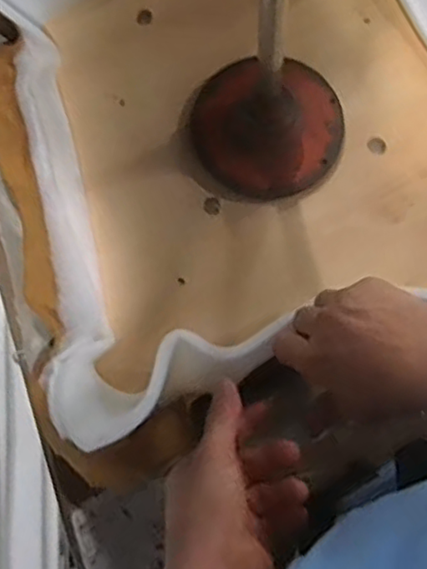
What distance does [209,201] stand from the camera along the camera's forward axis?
0.618m

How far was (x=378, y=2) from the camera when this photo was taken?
0.636 metres

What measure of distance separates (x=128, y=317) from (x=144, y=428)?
95 millimetres

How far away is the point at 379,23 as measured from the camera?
63.3cm

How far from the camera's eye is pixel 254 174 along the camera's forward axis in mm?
607

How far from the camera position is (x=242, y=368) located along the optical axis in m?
0.549

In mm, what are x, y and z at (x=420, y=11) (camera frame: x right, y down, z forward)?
(217, -284, 629)

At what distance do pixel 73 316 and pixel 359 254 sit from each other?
0.262 m

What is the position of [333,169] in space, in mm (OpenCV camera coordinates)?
(116, -112, 610)

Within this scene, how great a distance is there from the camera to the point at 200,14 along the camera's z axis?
0.642 meters

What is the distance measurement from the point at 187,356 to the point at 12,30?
1.167 ft

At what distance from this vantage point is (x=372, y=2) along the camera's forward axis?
2.091ft

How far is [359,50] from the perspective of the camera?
2.067 feet

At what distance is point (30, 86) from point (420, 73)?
1.299ft

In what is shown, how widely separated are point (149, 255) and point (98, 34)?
0.238 meters

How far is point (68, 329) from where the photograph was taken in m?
0.593

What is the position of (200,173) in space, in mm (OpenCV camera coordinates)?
(-12, -109, 619)

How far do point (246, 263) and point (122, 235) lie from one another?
0.120 meters
